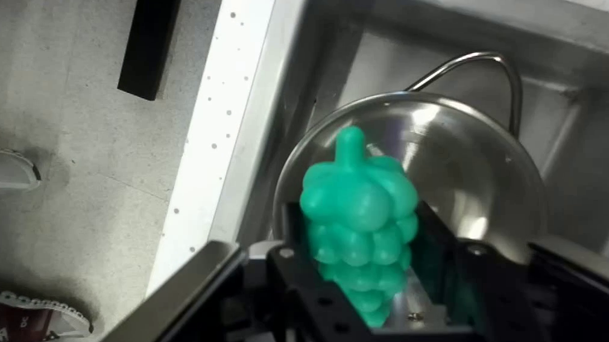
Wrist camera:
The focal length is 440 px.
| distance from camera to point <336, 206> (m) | 0.146 |
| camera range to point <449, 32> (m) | 0.214 |
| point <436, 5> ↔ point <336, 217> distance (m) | 0.106 |
